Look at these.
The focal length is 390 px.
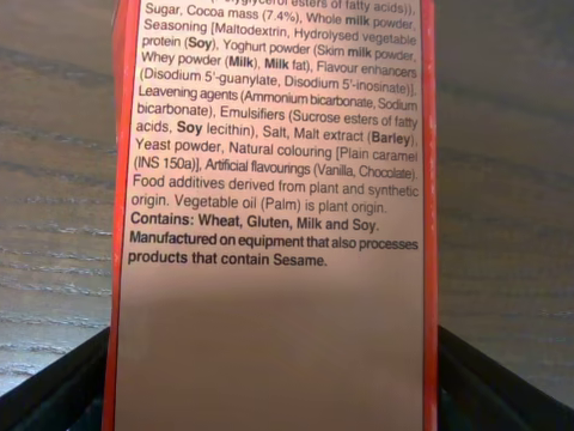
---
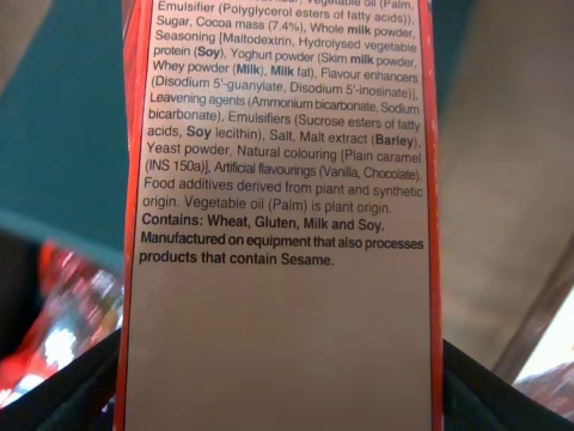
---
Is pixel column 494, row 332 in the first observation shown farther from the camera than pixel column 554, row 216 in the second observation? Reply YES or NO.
NO
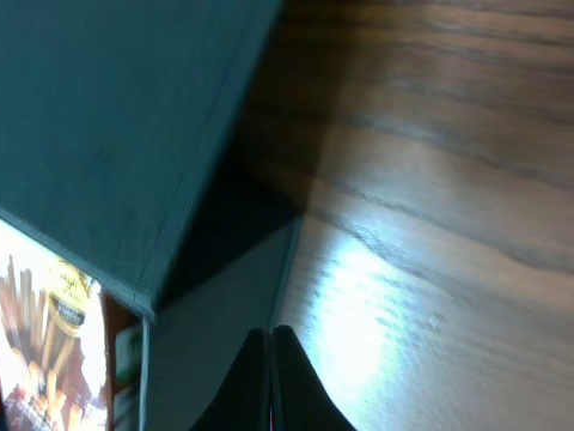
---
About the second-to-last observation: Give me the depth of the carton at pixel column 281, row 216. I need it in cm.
6.4 cm
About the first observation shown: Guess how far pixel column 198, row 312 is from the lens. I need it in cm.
6.8 cm
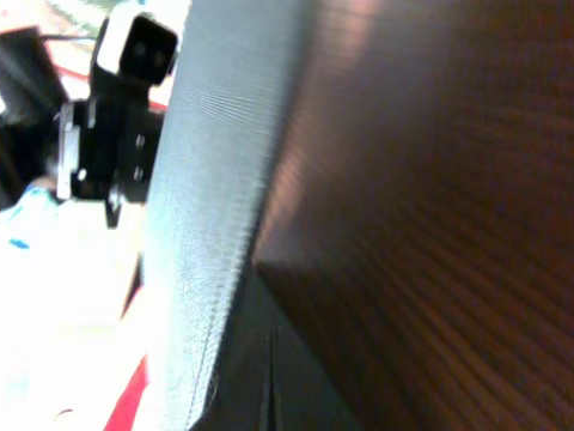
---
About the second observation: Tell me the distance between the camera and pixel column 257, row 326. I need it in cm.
6.3 cm
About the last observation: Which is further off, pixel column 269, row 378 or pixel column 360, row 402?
Pixel column 360, row 402
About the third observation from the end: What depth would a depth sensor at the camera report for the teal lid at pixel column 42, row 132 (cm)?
16.6 cm
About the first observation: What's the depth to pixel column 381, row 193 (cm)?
7.5 cm
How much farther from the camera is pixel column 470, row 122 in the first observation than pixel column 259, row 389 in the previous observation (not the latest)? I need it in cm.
5.4 cm
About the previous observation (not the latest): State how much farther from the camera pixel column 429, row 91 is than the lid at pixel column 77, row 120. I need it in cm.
2.2 cm
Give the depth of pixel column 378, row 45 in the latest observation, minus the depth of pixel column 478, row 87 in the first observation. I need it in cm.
8.4 cm
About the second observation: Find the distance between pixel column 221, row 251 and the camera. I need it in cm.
6.3 cm
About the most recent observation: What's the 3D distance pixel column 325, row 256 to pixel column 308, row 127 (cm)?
9.0 cm
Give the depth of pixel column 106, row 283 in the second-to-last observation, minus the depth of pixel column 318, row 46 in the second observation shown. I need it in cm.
2.1 cm
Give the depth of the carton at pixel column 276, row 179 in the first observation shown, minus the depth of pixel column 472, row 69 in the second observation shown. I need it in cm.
-14.2 cm
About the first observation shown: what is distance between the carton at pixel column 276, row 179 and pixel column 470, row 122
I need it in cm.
7.8 cm
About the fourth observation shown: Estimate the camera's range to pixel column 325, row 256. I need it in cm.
20.1 cm
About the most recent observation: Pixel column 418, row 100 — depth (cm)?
16.9 cm
